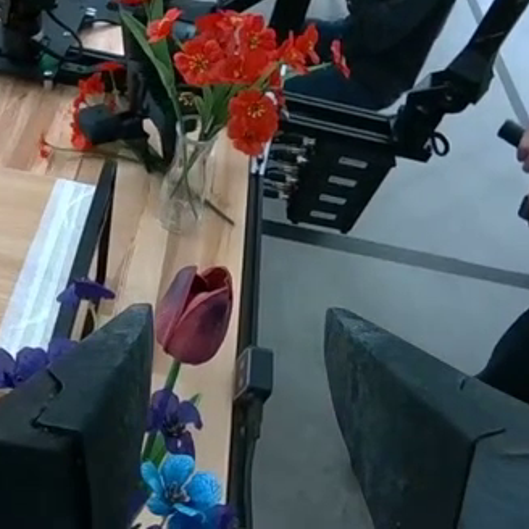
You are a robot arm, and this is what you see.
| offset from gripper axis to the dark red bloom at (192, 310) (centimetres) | left 1.3, then down 5.2 |
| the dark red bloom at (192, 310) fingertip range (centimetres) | 12.2 |
